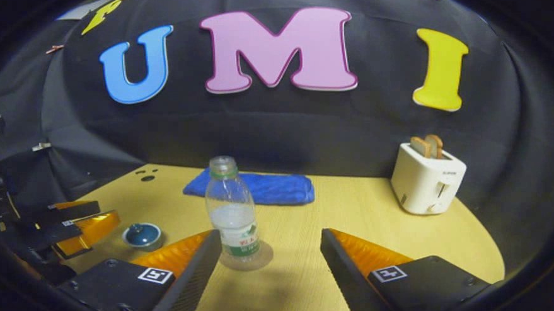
3D dist the point at (163, 194) to the point at (326, 102): 562 millimeters
range to the point at (375, 159): 544 millimeters
distance camera to the point at (304, 143): 549 millimeters
